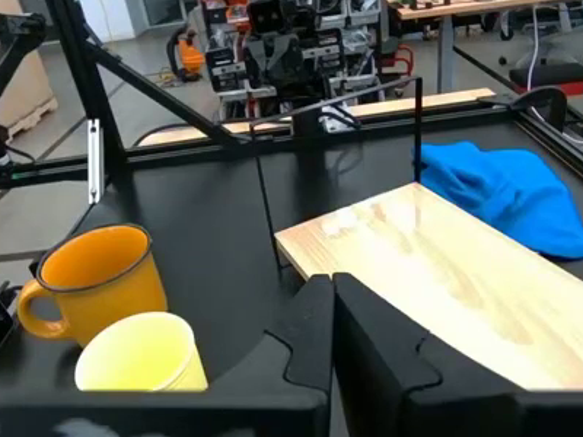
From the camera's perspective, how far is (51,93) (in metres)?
3.773

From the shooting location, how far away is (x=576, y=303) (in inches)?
14.93

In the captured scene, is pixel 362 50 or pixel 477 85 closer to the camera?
pixel 362 50

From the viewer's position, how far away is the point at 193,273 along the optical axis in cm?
56.5

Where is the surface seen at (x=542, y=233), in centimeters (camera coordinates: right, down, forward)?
(28.4, 1.7, 53.3)

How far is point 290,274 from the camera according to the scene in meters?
0.543

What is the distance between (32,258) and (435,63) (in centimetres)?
264.6

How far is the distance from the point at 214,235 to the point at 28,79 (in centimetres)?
364.7

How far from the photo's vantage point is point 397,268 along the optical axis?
1.473ft

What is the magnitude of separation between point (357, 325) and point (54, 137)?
3.816 meters

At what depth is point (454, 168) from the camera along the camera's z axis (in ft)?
2.047

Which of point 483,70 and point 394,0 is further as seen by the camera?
point 483,70

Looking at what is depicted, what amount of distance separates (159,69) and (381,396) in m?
4.162

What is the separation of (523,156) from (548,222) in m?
0.135

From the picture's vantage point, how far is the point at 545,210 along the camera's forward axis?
56.3 centimetres

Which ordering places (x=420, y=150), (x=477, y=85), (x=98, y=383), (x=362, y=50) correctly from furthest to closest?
(x=477, y=85), (x=362, y=50), (x=420, y=150), (x=98, y=383)

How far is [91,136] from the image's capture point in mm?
777

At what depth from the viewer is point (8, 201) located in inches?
109.40

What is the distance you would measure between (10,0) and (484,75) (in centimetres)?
344.6

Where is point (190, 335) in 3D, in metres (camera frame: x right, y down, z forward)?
(-0.074, 0.086, 0.345)

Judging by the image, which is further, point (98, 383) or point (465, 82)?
point (465, 82)

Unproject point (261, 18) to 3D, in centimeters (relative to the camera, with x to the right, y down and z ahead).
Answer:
(-4.0, -26.6, 61.9)

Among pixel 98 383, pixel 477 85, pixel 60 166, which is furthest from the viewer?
pixel 477 85
